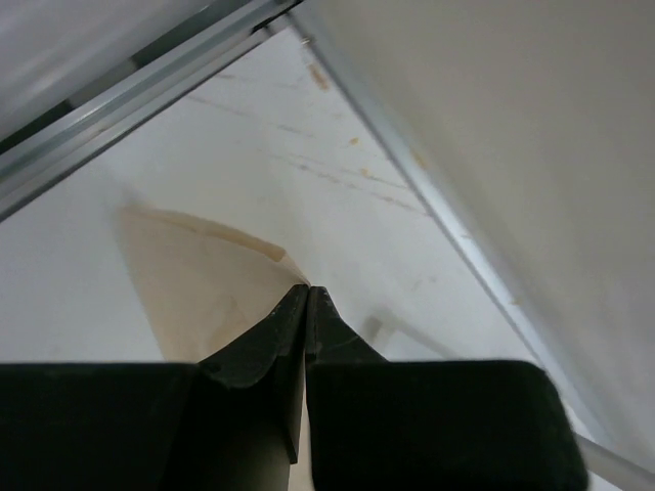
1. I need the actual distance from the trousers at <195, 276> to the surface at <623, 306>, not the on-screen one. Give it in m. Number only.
0.396
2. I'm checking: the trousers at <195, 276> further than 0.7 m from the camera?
Nope
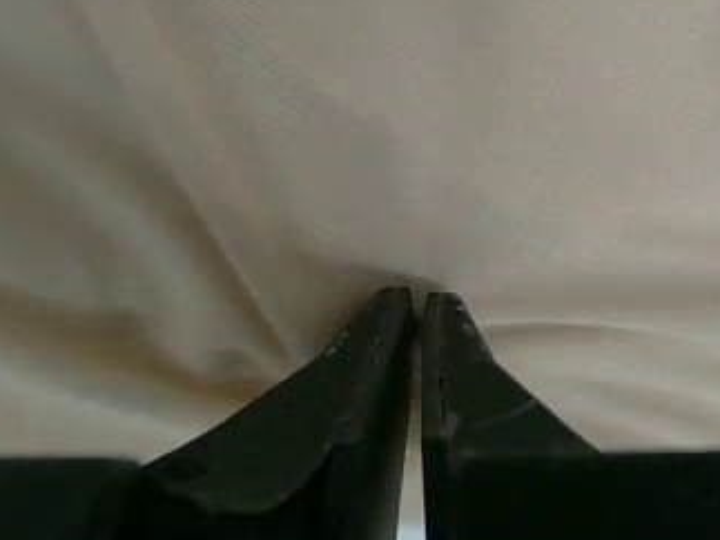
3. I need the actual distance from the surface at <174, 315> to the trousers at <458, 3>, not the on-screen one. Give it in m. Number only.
0.071
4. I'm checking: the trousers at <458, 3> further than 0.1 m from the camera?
Yep
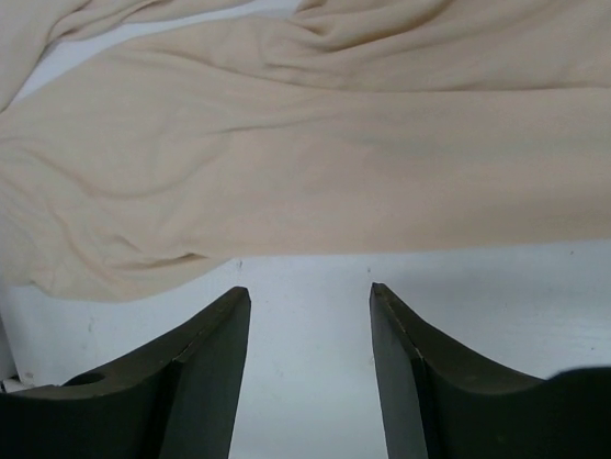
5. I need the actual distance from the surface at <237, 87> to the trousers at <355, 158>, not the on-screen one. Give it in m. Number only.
0.099
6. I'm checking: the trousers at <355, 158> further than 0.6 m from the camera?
Nope
